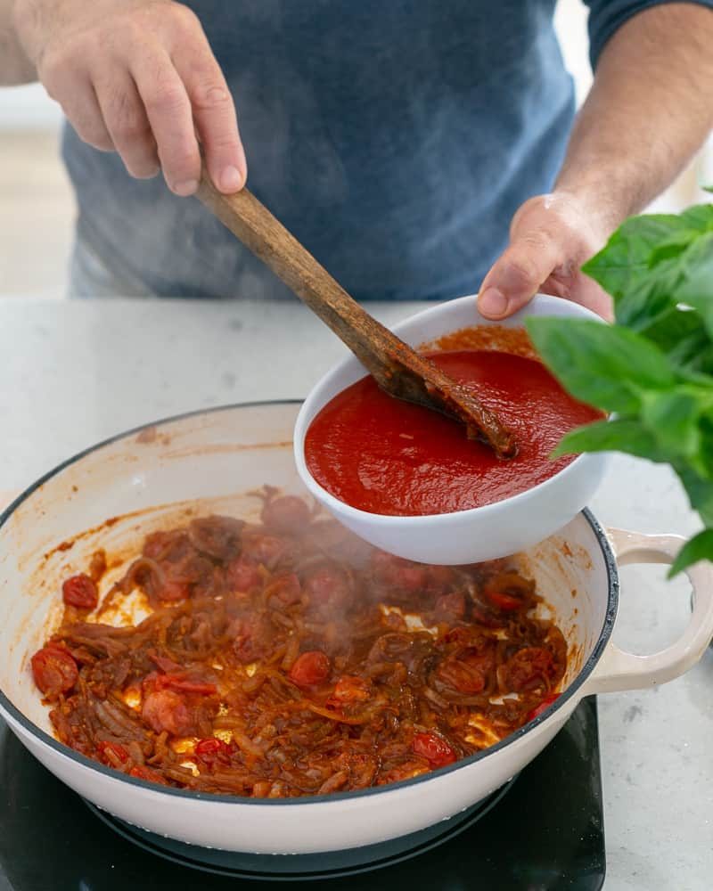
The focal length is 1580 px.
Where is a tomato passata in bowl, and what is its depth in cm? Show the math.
Position in the image: (433, 453)
Endpoints: (299, 474), (599, 415)
Span in pixels = √((599 - 299)² + (474 - 415)²) = 306 px
Real span ≈ 15.1 cm
Depth = focal length · real span / span in pixels = 1580 · 15.1 / 306 = 78.0 cm
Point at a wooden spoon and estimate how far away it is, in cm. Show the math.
Position in the image: (352, 320)
Endpoints: (202, 183), (510, 456)
Span in pixels = √((510 - 202)² + (456 - 183)²) = 412 px
Real span ≈ 21.6 cm
Depth = focal length · real span / span in pixels = 1580 · 21.6 / 412 = 82.8 cm
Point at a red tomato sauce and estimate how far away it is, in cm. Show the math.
Position in the image: (438, 446)
Endpoints: (307, 465), (596, 409)
Span in pixels = √((596 - 307)² + (465 - 409)²) = 294 px
Real span ≈ 14.8 cm
Depth = focal length · real span / span in pixels = 1580 · 14.8 / 294 = 79.5 cm
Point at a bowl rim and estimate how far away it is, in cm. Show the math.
Position in the image: (430, 518)
Endpoints: (309, 488), (603, 322)
Span in pixels = √((603 - 309)² + (488 - 322)²) = 338 px
Real span ≈ 16.1 cm
Depth = focal length · real span / span in pixels = 1580 · 16.1 / 338 = 75.3 cm
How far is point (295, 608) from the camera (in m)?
0.92
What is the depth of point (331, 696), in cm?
85.4
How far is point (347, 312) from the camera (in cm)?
83.6
